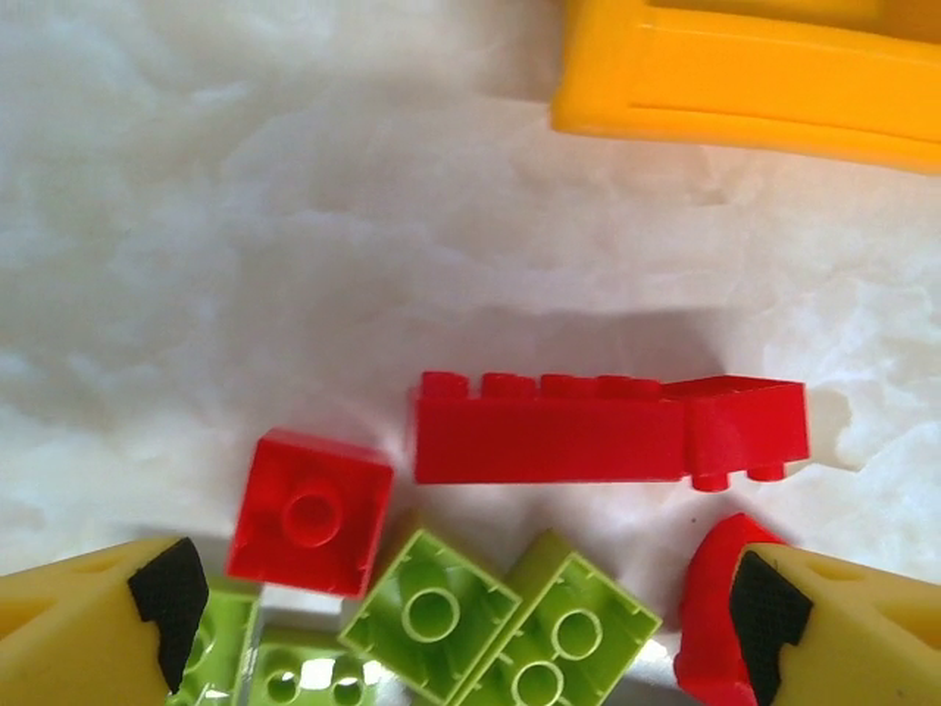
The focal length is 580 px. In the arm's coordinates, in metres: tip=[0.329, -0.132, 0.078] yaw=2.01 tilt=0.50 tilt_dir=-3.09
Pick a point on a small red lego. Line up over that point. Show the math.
Small red lego: pixel (315, 500)
Going straight down, the gripper lands at: (415, 485)
Offset right in the image ≈ -0.026 m
Offset up in the image ≈ 0.002 m
Image right, in the arm's axes = (cos(yaw), sin(yaw)) = (cos(2.01), sin(2.01)) = (-0.425, 0.905)
Image up, in the arm's axes = (-sin(yaw), cos(yaw)) = (-0.905, -0.425)
Move = offset right × image right + offset up × image up = -0.026 × (-0.425, 0.905) + 0.002 × (-0.905, -0.425) = (0.009, -0.024) m
Target = tip + move = (0.329, -0.132) + (0.009, -0.024) = (0.338, -0.156) m
Distance to move = √(0.009² + (-0.024)²) = 0.026 m
Lined up before moving (within 0.02 m)? 0.026 ≥ 0.02, so no
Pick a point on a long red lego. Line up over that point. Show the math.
Long red lego: pixel (553, 427)
Going straight down, the gripper lands at: (415, 485)
Offset right in the image ≈ 0.028 m
Offset up in the image ≈ 0.019 m
Image right, in the arm's axes = (cos(yaw), sin(yaw)) = (cos(2.01), sin(2.01)) = (-0.425, 0.905)
Image up, in the arm's axes = (-sin(yaw), cos(yaw)) = (-0.905, -0.425)
Move = offset right × image right + offset up × image up = 0.028 × (-0.425, 0.905) + 0.019 × (-0.905, -0.425) = (-0.029, 0.017) m
Target = tip + move = (0.329, -0.132) + (-0.029, 0.017) = (0.300, -0.115) m
Distance to move = √((-0.029)² + 0.017²) = 0.034 m
Lined up before moving (within 0.02 m)? 0.034 ≥ 0.02, so no
